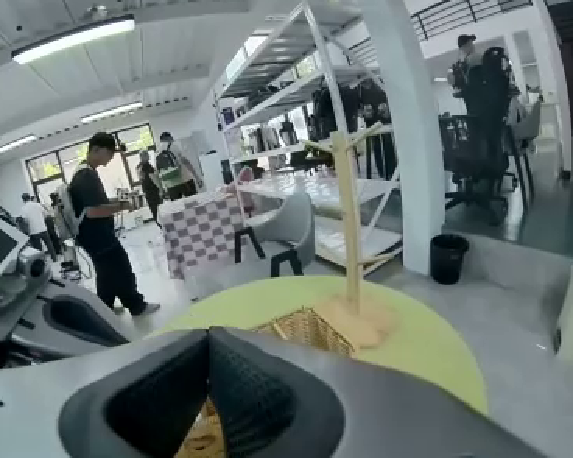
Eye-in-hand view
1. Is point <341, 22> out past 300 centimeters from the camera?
no
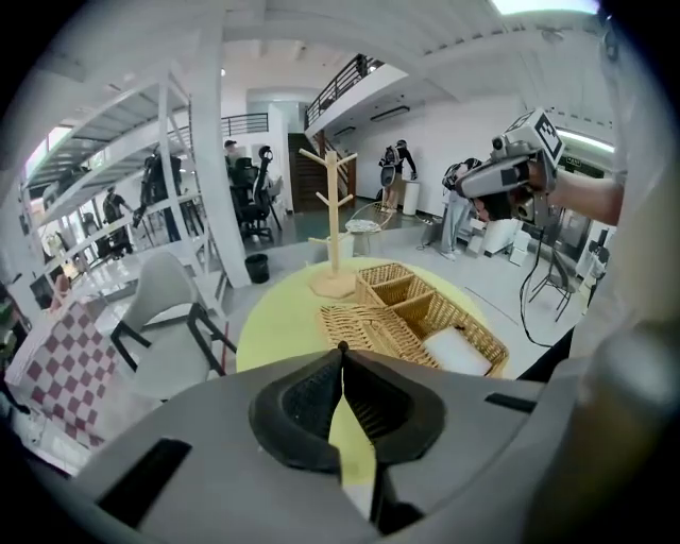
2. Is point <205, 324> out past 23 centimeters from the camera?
yes
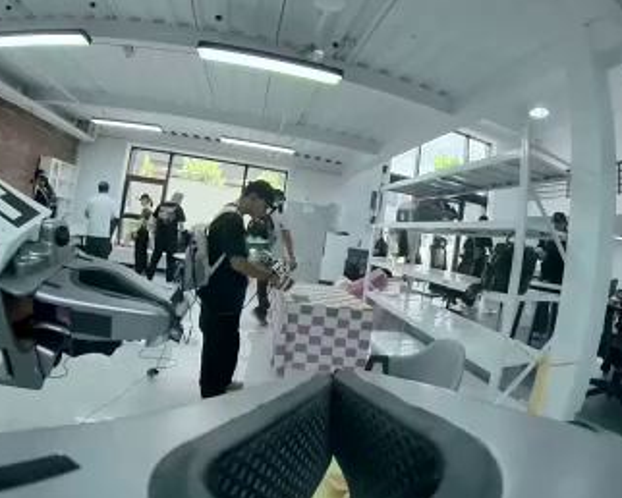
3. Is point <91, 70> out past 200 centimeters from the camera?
yes
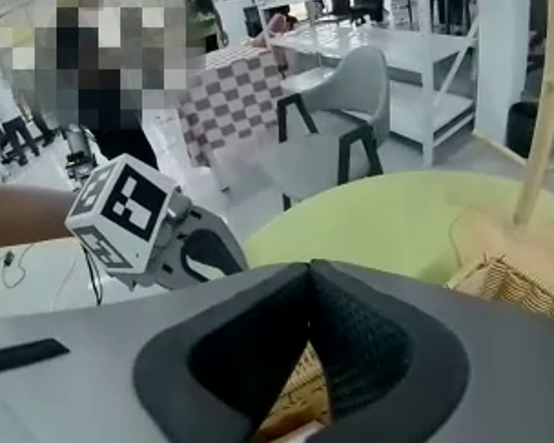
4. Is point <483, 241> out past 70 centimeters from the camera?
no
